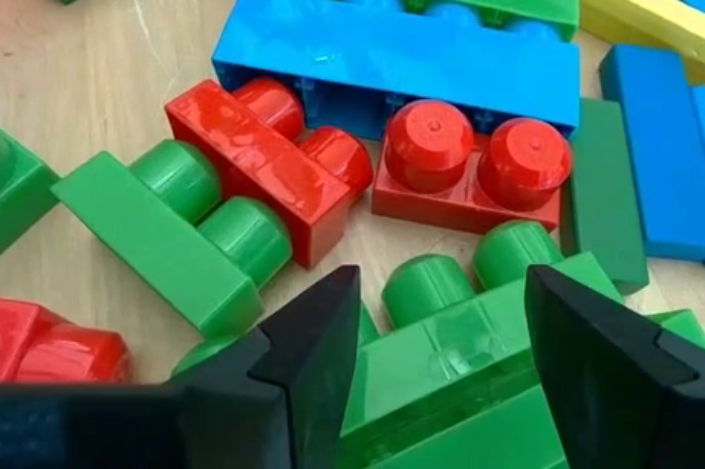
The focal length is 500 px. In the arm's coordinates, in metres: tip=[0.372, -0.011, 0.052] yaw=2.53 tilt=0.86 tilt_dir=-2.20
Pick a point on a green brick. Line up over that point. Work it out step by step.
Green brick: pixel (493, 341)
Spot straight below the gripper: (433, 320)
Offset right in the picture: about 0.016 m
Offset up in the picture: about -0.005 m
Picture right, in the arm's axes = (cos(yaw), sin(yaw)) = (cos(2.53), sin(2.53)) = (-0.819, 0.574)
Picture up, in the arm's axes = (-sin(yaw), cos(yaw)) = (-0.574, -0.819)
Move = offset right * picture right + offset up * picture up = 0.016 * (-0.819, 0.574) + (-0.005) * (-0.574, -0.819) = (-0.010, 0.013) m
Goal = tip + move = (0.372, -0.011) + (-0.010, 0.013) = (0.362, 0.002) m
Distance to move = sqrt((-0.010)^2 + 0.013^2) = 0.016 m
Lined up before moving (within 0.02 m)? 0.016 < 0.02, so yes
